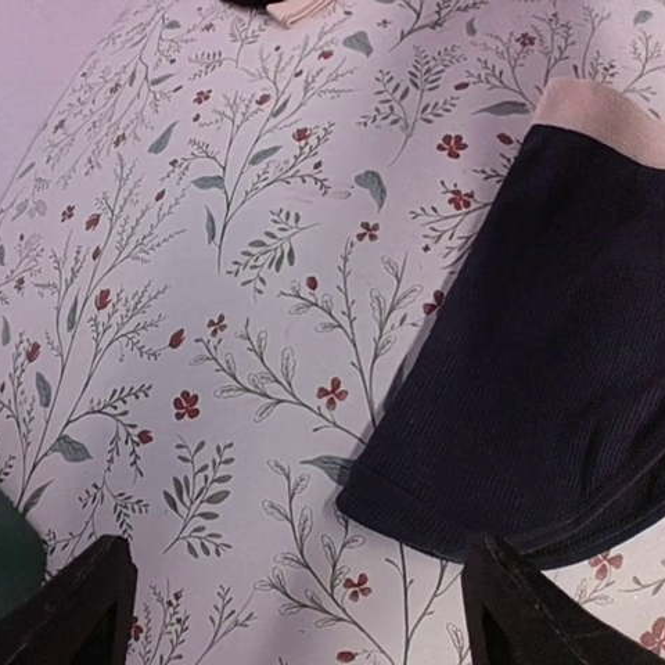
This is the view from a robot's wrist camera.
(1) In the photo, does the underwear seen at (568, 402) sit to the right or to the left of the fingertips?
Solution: right
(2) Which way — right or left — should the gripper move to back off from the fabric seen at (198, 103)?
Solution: right
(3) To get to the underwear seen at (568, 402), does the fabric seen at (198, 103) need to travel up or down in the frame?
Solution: down
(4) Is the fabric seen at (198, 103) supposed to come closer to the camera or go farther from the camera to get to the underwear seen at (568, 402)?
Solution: closer
